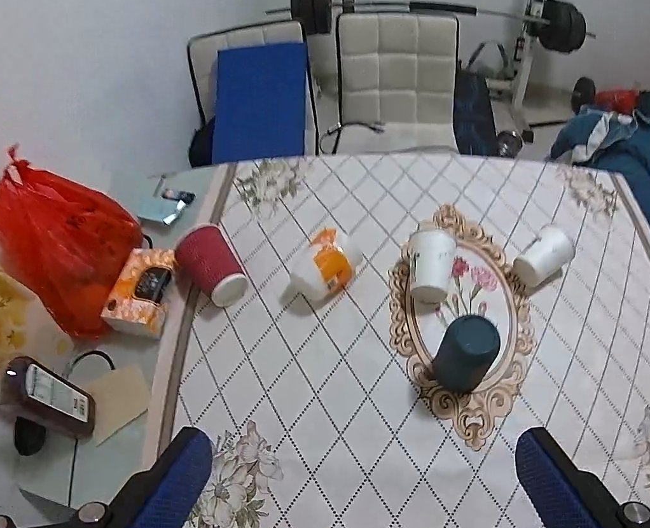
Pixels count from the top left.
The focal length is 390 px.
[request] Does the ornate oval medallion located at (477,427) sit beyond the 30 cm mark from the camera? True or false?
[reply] true
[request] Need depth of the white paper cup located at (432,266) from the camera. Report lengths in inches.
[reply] about 20.3 in
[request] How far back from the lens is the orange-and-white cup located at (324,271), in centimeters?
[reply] about 52.5 cm
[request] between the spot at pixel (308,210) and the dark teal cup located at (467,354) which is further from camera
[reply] the spot at pixel (308,210)
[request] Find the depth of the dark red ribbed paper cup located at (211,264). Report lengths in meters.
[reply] about 0.549 m
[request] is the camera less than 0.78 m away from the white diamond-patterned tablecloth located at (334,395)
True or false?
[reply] true
